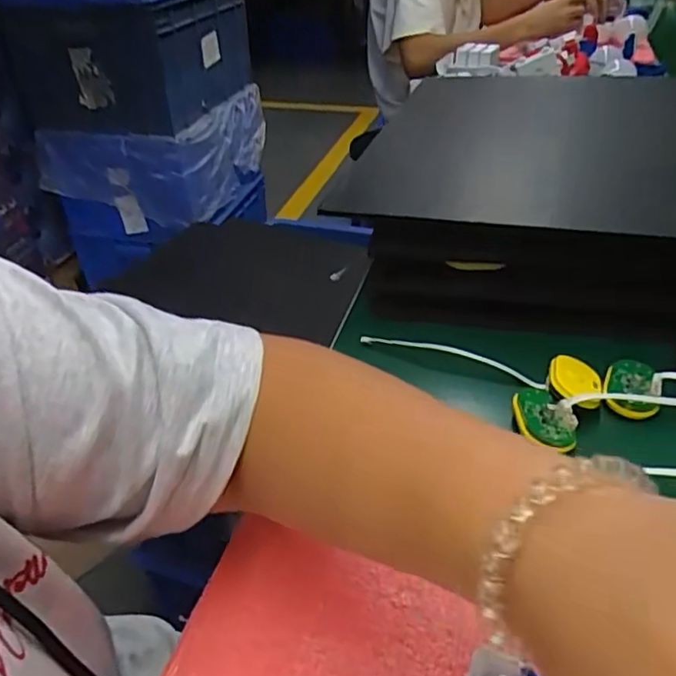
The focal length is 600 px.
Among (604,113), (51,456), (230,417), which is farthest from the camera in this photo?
(604,113)

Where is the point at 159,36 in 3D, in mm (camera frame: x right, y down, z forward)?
(-410, -692, 1370)

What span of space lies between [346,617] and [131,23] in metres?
1.39

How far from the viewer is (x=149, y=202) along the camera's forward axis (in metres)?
1.52

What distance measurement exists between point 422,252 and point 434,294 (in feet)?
0.13

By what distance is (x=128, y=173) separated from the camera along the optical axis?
4.876 ft

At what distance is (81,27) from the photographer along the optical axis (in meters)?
1.35

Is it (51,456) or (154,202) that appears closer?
(51,456)

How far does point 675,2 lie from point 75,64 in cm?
220.8

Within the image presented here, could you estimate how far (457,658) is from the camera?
27.5cm

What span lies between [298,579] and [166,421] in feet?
0.40

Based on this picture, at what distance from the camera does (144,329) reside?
25.8 cm

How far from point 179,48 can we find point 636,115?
1.05 metres

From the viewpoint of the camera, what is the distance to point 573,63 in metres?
1.00

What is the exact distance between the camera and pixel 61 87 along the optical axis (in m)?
1.44

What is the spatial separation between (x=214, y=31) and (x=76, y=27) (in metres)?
0.35

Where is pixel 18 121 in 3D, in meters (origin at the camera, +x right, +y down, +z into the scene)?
(-0.802, -0.544, 1.496)

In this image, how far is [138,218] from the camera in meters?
1.55

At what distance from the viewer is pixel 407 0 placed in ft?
4.37

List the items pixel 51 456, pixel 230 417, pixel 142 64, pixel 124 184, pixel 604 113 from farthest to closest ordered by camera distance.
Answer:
pixel 124 184
pixel 142 64
pixel 604 113
pixel 230 417
pixel 51 456

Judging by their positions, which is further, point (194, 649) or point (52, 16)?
point (52, 16)

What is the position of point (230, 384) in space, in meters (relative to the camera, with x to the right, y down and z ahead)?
(-0.047, 0.020, 0.261)

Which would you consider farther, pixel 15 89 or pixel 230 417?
pixel 15 89
